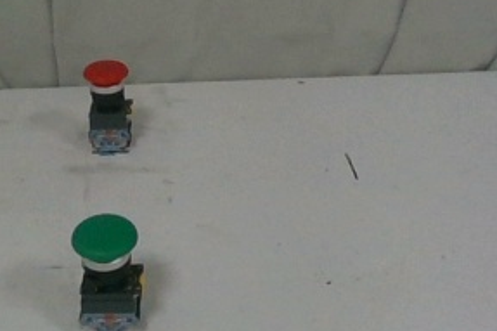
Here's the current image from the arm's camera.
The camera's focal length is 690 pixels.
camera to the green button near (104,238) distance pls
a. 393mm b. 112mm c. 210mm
a

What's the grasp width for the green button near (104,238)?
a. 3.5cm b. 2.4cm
a

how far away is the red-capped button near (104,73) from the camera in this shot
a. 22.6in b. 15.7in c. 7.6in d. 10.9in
a

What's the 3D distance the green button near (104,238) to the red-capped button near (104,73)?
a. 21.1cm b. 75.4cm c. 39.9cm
a

